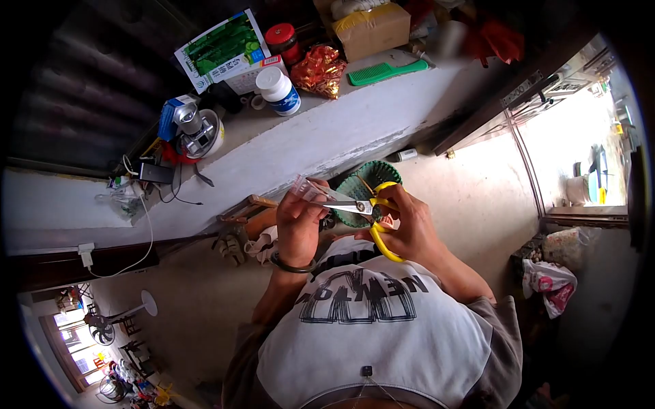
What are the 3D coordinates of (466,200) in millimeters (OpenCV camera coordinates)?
(1112, 1, 1367)

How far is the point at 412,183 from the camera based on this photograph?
1.45 m

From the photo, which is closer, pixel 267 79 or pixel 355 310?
pixel 355 310

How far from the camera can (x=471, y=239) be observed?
4.380 ft

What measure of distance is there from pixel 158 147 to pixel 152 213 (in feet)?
0.78

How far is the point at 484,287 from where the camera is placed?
0.938 feet

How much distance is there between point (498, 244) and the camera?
134.3 centimetres

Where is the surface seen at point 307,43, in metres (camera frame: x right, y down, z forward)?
(-0.046, -0.415, 0.442)

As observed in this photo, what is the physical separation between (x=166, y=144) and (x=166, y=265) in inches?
78.53

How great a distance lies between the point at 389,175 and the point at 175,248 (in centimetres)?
212.8

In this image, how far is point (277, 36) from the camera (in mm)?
332

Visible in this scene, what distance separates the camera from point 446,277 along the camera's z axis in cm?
28.5

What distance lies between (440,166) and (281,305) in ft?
4.90

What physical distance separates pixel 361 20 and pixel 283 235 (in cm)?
43.3

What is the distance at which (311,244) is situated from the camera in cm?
31.2

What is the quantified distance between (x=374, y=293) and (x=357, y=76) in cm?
45.5

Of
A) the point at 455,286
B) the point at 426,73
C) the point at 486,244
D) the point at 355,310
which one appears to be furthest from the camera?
the point at 486,244

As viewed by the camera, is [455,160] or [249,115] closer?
[249,115]

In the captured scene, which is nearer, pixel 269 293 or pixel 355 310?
pixel 355 310

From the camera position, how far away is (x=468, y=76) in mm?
495

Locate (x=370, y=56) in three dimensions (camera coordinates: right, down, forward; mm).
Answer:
(115, -359, 426)

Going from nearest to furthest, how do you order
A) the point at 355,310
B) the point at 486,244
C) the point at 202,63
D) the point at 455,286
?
the point at 355,310 < the point at 455,286 < the point at 202,63 < the point at 486,244

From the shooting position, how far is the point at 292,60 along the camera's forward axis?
40.0 centimetres
